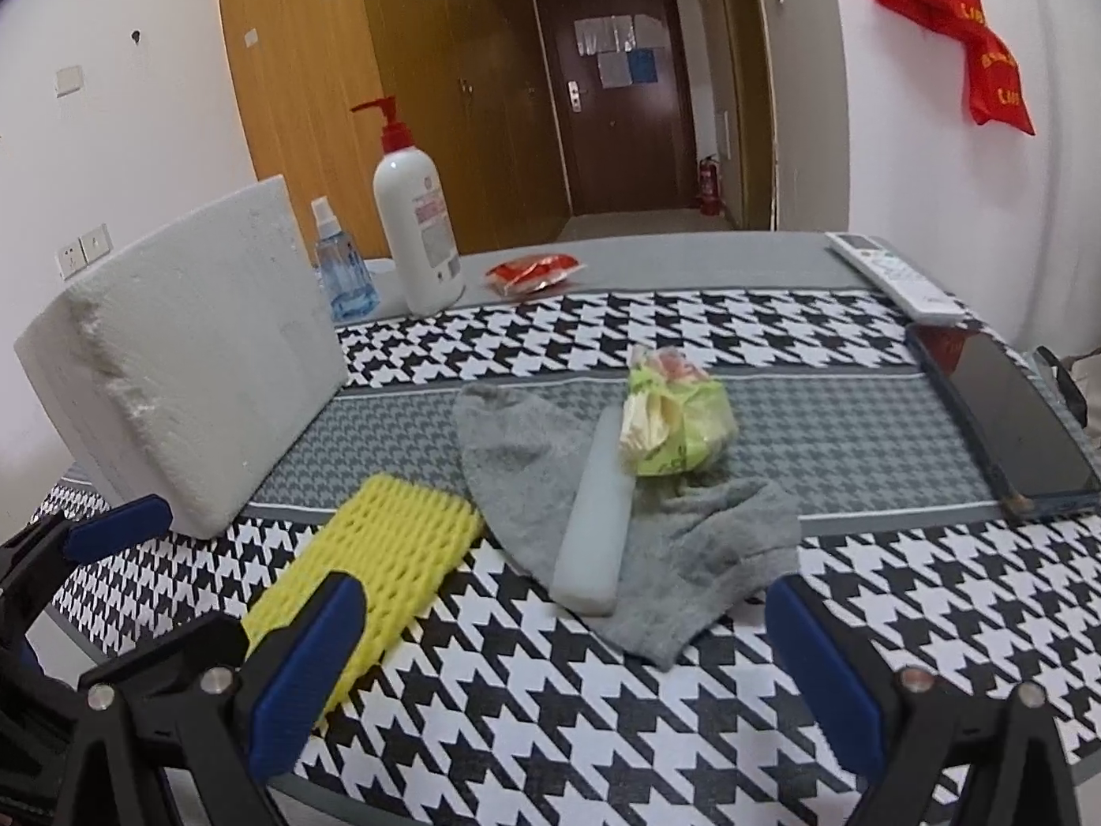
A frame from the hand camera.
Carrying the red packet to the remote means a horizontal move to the right in the frame.
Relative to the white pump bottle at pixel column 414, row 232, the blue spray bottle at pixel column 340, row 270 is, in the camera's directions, 9.8 cm left, 0.3 cm down and 6.3 cm forward.
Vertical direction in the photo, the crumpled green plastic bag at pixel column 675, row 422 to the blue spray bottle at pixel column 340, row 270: up.
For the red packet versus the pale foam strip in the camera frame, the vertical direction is up.
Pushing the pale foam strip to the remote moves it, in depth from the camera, farther
